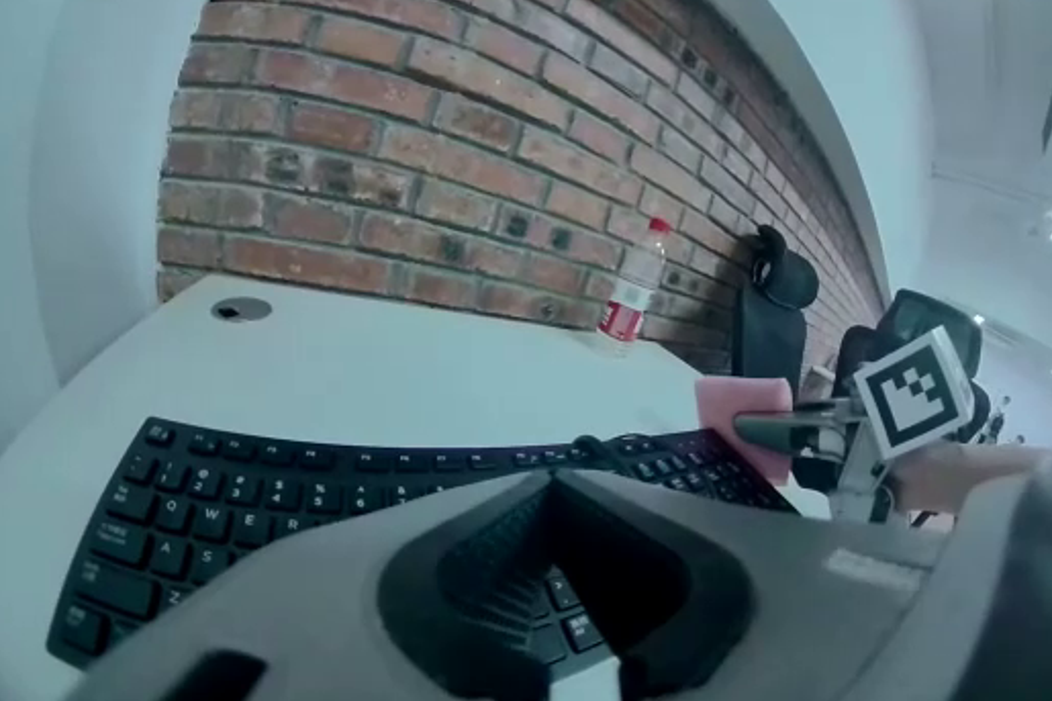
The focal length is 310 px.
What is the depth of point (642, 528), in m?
0.06
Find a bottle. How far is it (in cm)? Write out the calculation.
Position in the image: (646, 262)
Edge pixels: (611, 350), (662, 219)
Apparent span = sqrt((662 - 611)^2 + (350 - 219)^2) = 141 px
True span ≈ 21.5 cm
Distance = focal length * true span / apparent span = 310 * 21.5 / 141 = 47.3 cm
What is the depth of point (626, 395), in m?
0.37
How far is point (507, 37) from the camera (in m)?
0.33
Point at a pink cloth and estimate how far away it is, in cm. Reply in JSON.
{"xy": [724, 395], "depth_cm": 27.9}
